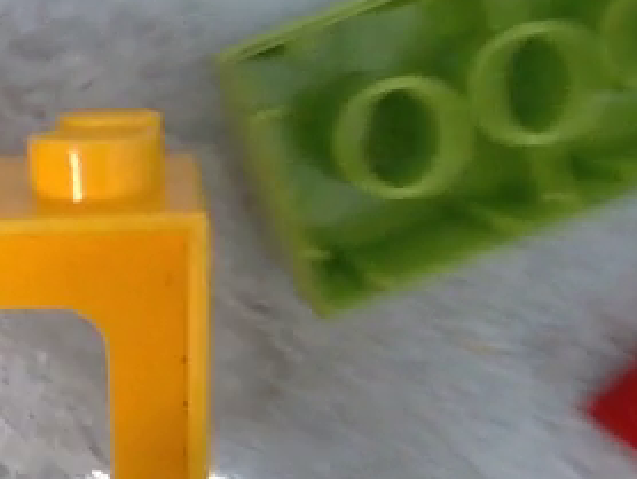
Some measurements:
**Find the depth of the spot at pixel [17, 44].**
108 mm

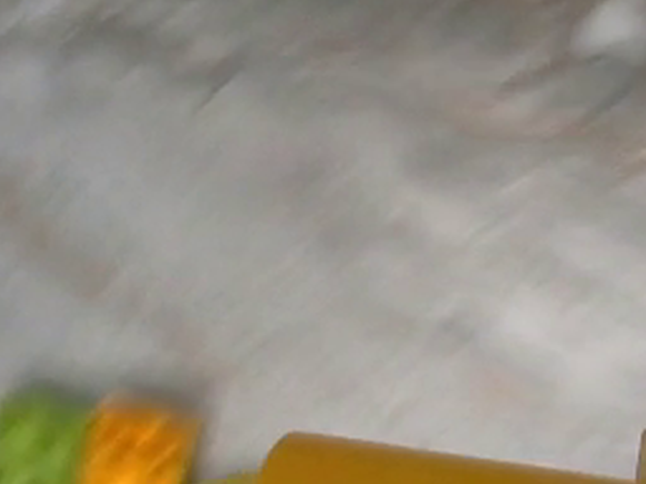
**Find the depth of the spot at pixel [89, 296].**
340 mm

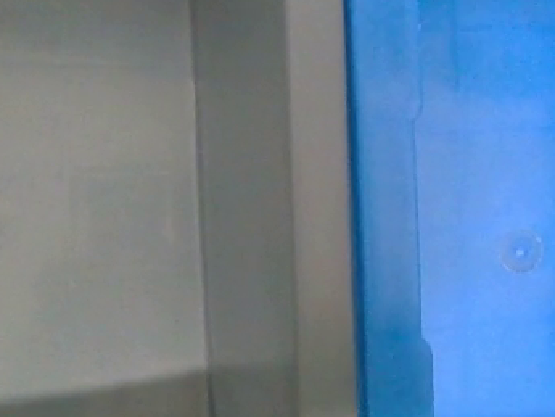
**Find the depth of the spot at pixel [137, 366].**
207 mm

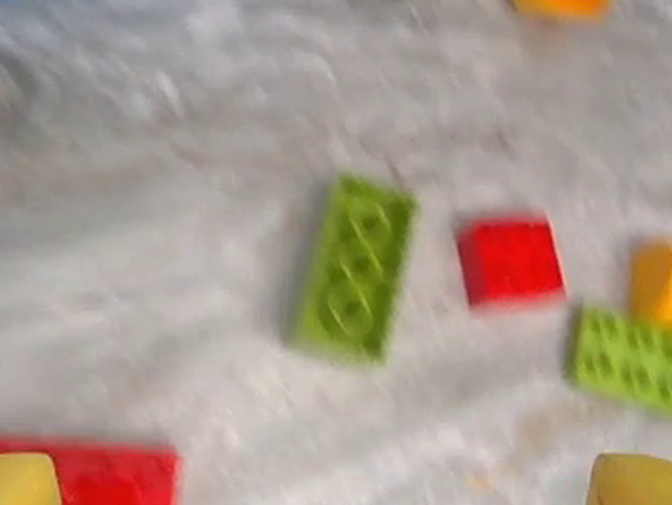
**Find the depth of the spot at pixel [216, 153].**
312 mm

